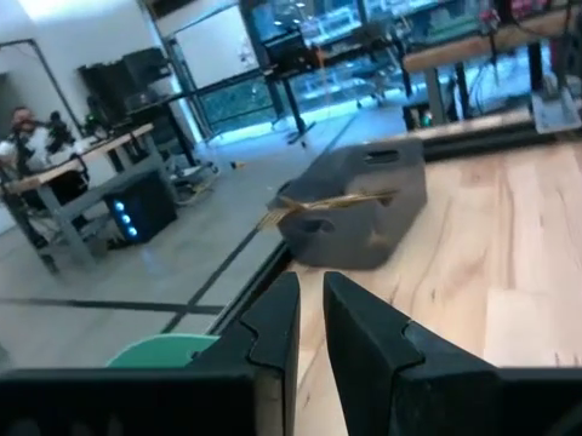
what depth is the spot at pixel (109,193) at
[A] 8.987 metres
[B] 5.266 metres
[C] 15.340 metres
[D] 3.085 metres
D
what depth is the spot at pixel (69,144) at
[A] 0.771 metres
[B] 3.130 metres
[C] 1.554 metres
B
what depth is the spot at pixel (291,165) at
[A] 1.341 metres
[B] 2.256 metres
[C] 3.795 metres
C
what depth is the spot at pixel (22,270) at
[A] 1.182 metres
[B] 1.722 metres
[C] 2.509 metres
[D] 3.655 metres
D
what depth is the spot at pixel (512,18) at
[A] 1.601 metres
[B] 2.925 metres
A
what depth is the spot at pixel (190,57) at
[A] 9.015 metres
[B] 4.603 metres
B
